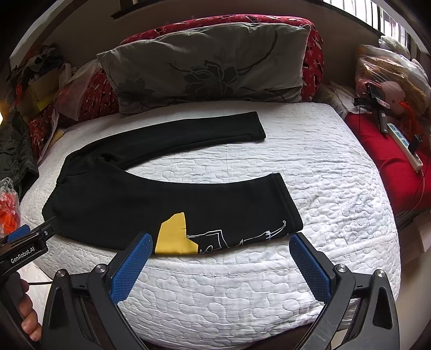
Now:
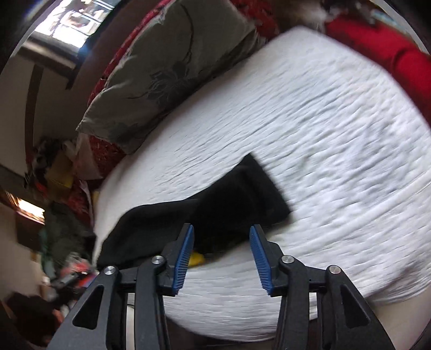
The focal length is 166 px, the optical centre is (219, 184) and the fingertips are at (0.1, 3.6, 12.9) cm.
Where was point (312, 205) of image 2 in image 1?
[314, 230]
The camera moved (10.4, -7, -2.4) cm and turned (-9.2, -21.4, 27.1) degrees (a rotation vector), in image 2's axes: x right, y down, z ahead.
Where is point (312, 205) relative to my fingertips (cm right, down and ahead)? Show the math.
In image 1: (314, 230)
Lens distortion: too large to triangulate
Depth by eye ≈ 16.4 cm
Right of the camera ≈ 10.5 cm
Down from the camera ≈ 2.3 cm
From the fingertips = (right, down, depth) - fingertips = (10.5, 2.3, 16.4) - (0.1, 3.6, 12.9) = (10.4, -1.3, 3.5) cm
Between the fingers? no
